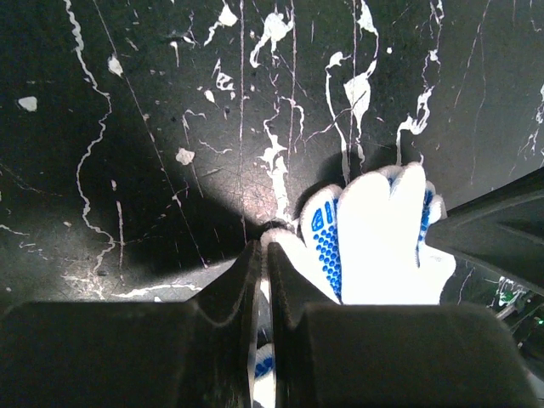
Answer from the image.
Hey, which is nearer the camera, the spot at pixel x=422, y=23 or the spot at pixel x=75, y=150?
The spot at pixel x=75, y=150.

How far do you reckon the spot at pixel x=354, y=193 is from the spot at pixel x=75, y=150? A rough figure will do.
4 inches.

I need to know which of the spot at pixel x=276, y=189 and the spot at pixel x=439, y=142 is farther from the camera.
The spot at pixel x=439, y=142.

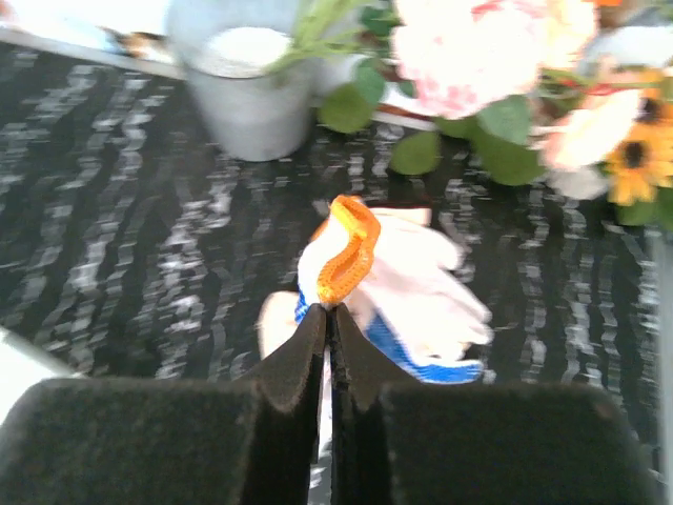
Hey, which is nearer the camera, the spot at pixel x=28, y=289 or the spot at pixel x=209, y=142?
The spot at pixel x=28, y=289.

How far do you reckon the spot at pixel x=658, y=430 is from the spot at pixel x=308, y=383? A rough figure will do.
23 inches.

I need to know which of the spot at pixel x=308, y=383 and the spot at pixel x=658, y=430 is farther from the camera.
The spot at pixel x=658, y=430.

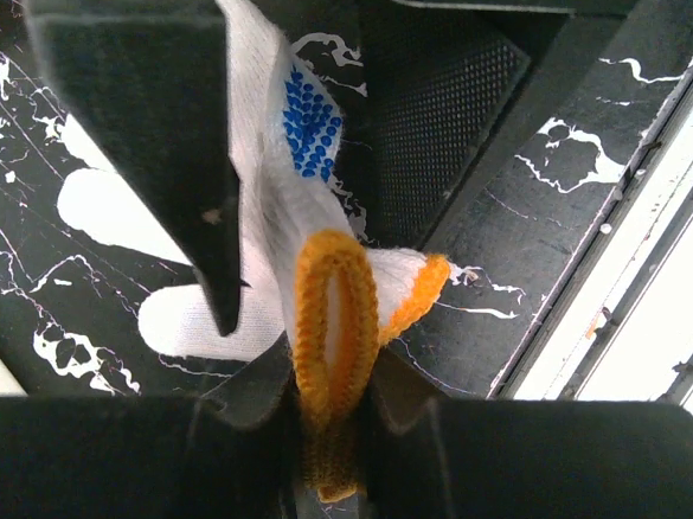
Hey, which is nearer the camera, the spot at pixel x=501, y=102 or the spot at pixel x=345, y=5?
The spot at pixel x=501, y=102.

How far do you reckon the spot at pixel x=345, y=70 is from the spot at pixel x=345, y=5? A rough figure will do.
1 inch.

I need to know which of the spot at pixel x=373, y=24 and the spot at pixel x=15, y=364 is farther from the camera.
The spot at pixel x=15, y=364.

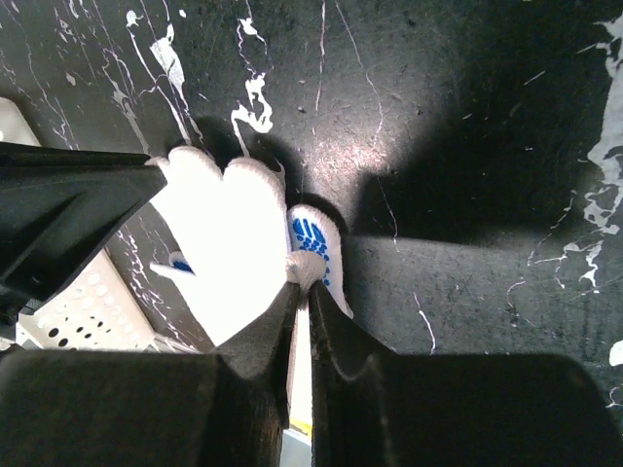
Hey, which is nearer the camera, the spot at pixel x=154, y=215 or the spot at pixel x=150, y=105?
The spot at pixel x=150, y=105.

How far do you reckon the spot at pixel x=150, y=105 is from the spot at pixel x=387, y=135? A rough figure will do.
4 inches.

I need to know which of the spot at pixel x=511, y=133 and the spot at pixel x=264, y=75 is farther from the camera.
The spot at pixel x=264, y=75.

